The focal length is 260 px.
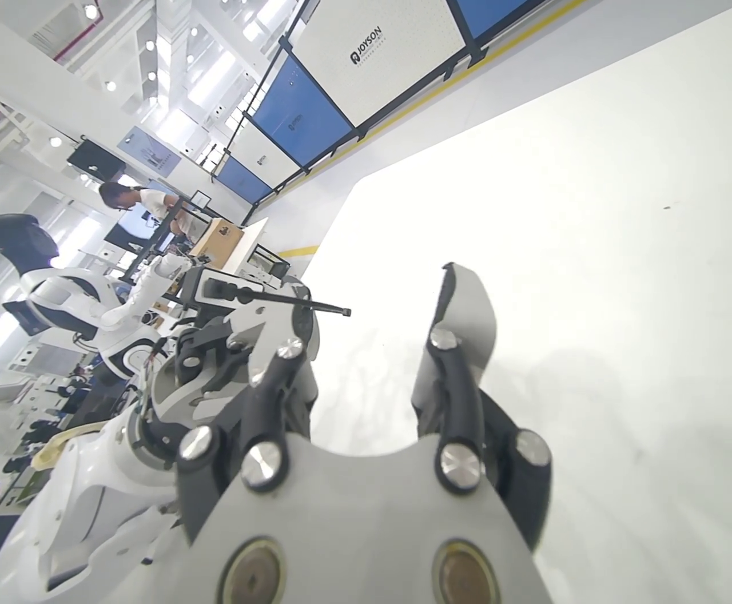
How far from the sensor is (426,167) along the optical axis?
47.3 centimetres

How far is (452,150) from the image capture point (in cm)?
44.2

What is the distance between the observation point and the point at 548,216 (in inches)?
10.24

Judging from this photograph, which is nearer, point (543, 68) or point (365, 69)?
point (543, 68)

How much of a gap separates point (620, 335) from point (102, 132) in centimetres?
571.0

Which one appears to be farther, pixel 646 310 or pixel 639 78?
pixel 639 78

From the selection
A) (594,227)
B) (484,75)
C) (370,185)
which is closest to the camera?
(594,227)

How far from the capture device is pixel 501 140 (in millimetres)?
368

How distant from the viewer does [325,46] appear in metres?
2.311

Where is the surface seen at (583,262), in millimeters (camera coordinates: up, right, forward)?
(17, 170, 218)

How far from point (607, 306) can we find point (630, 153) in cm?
15.4

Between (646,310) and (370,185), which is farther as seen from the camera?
(370,185)

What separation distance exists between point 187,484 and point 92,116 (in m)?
5.683

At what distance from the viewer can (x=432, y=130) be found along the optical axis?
1985 millimetres

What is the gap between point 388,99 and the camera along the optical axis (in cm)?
254.4

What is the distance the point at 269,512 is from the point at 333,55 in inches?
125.06

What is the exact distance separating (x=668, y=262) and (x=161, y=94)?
246.32 inches

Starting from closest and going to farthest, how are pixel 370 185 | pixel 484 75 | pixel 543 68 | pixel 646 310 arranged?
pixel 646 310 < pixel 370 185 < pixel 543 68 < pixel 484 75

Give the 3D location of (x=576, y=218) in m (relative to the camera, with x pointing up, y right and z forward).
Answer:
(0.061, 0.181, 0.240)

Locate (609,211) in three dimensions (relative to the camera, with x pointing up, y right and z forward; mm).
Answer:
(63, 196, 223)

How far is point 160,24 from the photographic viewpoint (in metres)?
3.499

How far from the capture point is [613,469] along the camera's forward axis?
0.153 meters

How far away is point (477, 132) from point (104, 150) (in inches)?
213.29
